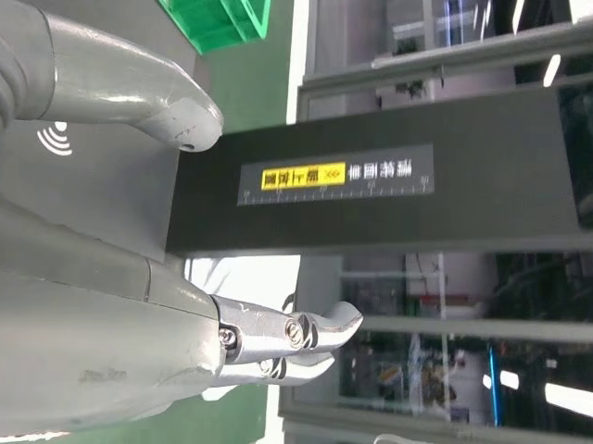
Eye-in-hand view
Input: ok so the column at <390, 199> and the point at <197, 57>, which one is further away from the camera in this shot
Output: The point at <197, 57>
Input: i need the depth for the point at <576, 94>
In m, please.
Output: 0.322 metres
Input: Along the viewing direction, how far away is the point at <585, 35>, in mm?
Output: 2156 millimetres
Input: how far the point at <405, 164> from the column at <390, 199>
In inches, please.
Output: 1.3 inches
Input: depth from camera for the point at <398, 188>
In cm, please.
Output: 34.4 centimetres
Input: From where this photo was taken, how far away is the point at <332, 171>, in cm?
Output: 37.0 centimetres
